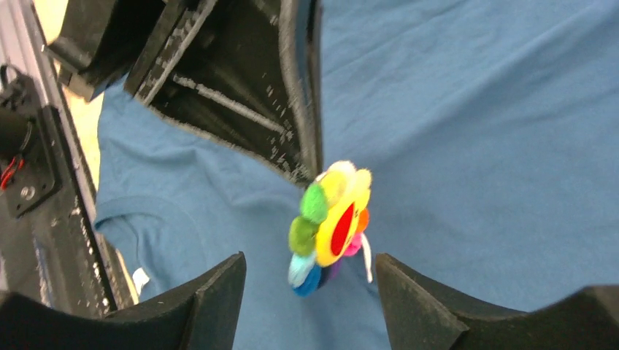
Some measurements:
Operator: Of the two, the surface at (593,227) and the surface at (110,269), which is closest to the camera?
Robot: surface at (593,227)
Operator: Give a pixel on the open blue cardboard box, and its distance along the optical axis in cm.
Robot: No open blue cardboard box in this image.
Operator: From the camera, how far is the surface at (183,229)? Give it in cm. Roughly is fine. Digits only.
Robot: 30
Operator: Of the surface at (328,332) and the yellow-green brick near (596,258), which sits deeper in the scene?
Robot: Not in this picture.
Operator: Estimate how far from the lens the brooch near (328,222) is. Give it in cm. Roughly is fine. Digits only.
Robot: 15
